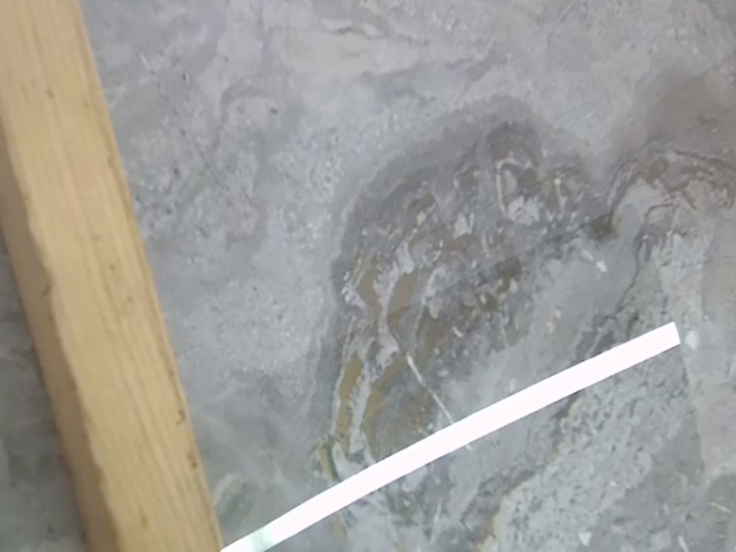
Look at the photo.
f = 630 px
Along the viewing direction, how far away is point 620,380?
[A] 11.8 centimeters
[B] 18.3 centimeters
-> B
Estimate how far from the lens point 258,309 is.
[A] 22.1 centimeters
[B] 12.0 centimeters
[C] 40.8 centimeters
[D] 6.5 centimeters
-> B
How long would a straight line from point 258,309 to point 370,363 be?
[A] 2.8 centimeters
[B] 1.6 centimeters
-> A
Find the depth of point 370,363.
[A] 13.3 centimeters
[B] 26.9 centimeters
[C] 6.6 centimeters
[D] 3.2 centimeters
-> A
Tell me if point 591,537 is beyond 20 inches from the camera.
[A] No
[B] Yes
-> A
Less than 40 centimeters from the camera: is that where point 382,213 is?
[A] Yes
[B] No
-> A
